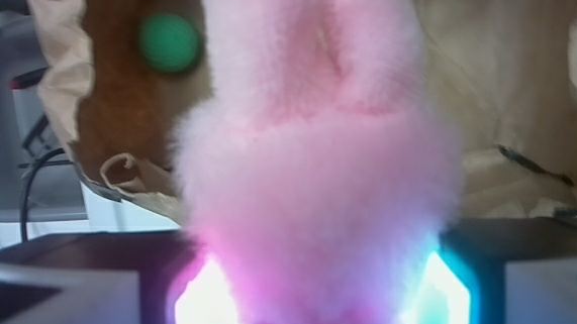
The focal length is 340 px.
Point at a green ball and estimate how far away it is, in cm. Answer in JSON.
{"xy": [169, 40], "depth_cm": 22.4}
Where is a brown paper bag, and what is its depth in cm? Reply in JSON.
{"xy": [519, 7], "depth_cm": 21.4}
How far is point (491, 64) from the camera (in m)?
0.231
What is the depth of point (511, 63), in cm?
22.6
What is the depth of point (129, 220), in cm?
26.4
